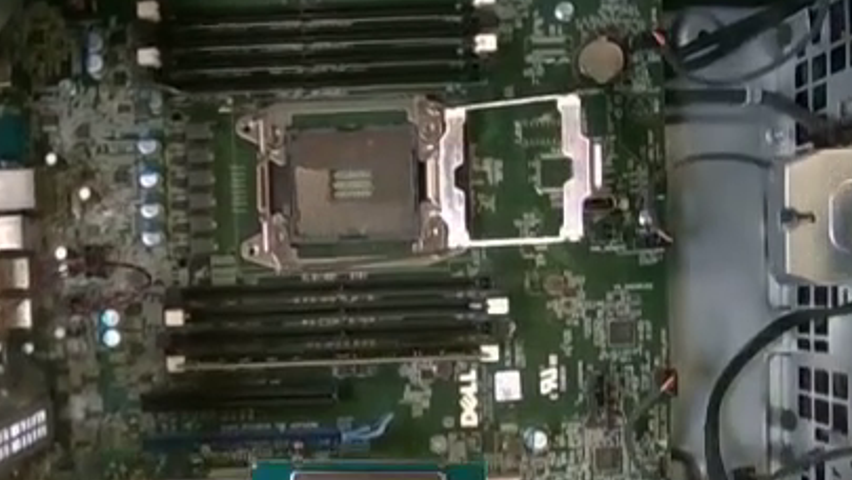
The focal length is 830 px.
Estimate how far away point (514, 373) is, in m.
0.385
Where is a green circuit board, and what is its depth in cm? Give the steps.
Pixel: (156, 177)
Edge pixels: (45, 322), (665, 294)
Apparent size = √((665 − 45)² + (322 − 294)²) = 621 px
True size ≈ 28.6 cm
Distance from the camera = focal length × true size ÷ apparent size = 830 × 28.6 ÷ 621 = 38.2 cm
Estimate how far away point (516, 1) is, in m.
0.376
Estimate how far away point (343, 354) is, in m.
0.383
